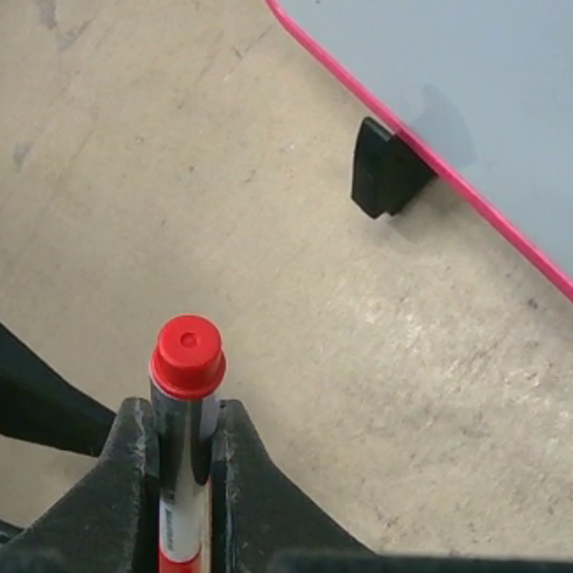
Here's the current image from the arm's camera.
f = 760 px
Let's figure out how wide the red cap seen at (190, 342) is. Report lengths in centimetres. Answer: 1.0 cm
